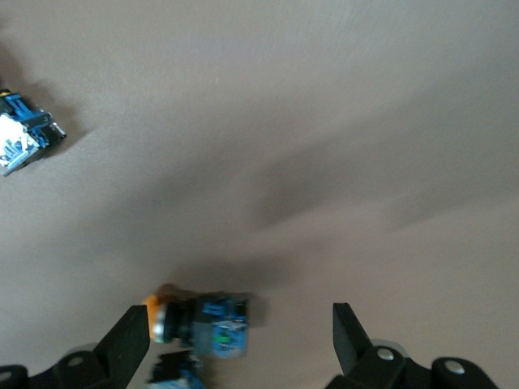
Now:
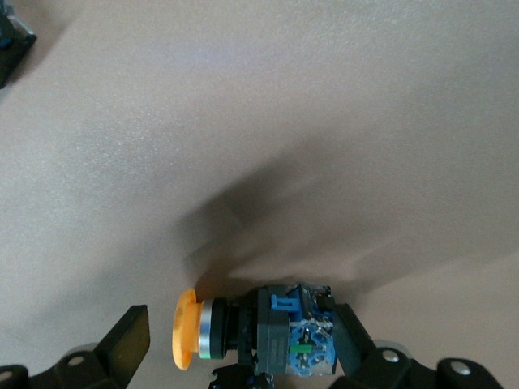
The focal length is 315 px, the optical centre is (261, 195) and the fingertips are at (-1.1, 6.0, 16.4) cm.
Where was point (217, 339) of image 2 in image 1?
[169, 329]
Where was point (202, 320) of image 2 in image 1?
[159, 317]
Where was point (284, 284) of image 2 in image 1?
[215, 295]
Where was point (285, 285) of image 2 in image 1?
[216, 296]
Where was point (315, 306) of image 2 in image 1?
[234, 312]
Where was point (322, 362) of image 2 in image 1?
[236, 348]
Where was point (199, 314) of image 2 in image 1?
[158, 312]
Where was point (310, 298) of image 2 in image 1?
[232, 306]
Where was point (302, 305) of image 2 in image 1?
[226, 311]
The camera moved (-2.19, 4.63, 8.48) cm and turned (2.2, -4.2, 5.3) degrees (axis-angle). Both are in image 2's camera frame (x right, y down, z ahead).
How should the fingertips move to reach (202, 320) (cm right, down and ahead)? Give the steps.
Match in image 1: (159, 317)
Lens distortion: small, but the point shifts too little to triangulate reliably
Estimated depth ≈ 14.9 cm
Right of the camera = (x - centre x) * depth / focal length = (202 - 261) * 14.9 / 315 = -2.8 cm
Down from the camera = (y - centre y) * depth / focal length = (320 - 195) * 14.9 / 315 = 5.9 cm
Offset = (right, down, depth) - fingertips = (-2.8, 5.9, 14.9) - (-1.1, 6.0, 16.4) = (-1.7, -0.1, -1.5) cm
If I closed now, would that point be between the fingertips? yes
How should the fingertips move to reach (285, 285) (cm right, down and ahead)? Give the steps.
Match in image 1: (216, 296)
Lens distortion: small
With the camera's turn undone = (216, 296) rotated by (-2.2, 4.2, -5.3) degrees = (249, 311)
Parallax in x = 249 - 285 = -36 px
Pixels from centre = 249 - 261 = -12 px
Depth = (focal length * move right - pixels from centre * move ahead) / parallax = (315 * (-2.19) - (-12) * 8.48) / (-36) = (-689.85 - (-101.76)) / (-36) = -588.09 / (-36) = 16.3 cm
Right of the camera = (x - centre x) * depth / focal length = (285 - 261) * 16.3 / 315 = 1.2 cm
Down from the camera = (y - centre y) * depth / focal length = (285 - 195) * 16.3 / 315 = 4.7 cm
Offset = (right, down, depth) - fingertips = (1.2, 4.7, 16.3) - (-1.1, 6.0, 16.4) = (2.3, -1.3, -0.1) cm
If I closed now, would that point be between the fingertips? maybe
